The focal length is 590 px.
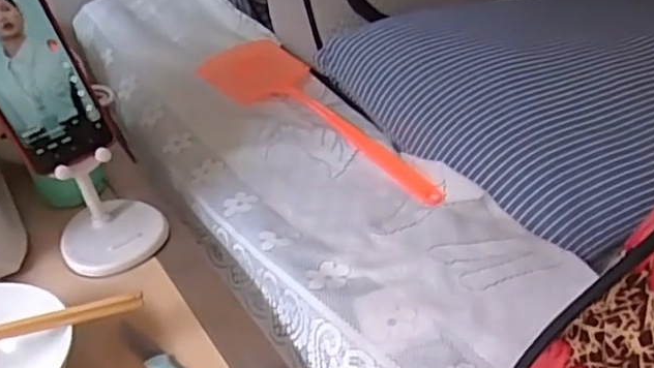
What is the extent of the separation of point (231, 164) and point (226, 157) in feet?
0.056

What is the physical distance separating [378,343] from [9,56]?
0.382m

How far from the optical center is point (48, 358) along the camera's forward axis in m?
0.451

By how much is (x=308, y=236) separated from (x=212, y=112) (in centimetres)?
29.0

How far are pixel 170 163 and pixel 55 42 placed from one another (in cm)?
23.5

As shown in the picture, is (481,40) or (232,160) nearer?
(232,160)

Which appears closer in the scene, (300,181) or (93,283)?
(93,283)

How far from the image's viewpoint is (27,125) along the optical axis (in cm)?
51.7

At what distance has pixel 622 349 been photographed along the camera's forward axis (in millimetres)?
216

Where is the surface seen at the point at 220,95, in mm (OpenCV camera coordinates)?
(-147, -123, 841)

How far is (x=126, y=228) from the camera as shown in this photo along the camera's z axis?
0.604 meters

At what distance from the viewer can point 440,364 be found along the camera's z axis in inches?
16.31

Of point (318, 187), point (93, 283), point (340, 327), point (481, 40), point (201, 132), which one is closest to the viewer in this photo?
point (340, 327)

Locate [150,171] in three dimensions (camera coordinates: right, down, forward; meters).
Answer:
(-0.233, -0.016, 0.799)

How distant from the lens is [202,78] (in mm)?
882

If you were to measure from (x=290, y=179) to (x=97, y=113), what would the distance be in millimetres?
208

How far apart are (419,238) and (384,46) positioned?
345 millimetres

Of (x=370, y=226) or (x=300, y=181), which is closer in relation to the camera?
(x=370, y=226)

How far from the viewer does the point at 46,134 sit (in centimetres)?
52.3

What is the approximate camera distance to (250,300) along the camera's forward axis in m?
0.593

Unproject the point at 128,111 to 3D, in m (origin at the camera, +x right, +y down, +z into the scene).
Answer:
(-0.274, -0.101, 0.842)

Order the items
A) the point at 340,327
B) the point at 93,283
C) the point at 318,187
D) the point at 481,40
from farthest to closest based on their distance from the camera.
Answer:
the point at 481,40 > the point at 318,187 > the point at 93,283 > the point at 340,327

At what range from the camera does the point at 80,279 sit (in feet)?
1.857
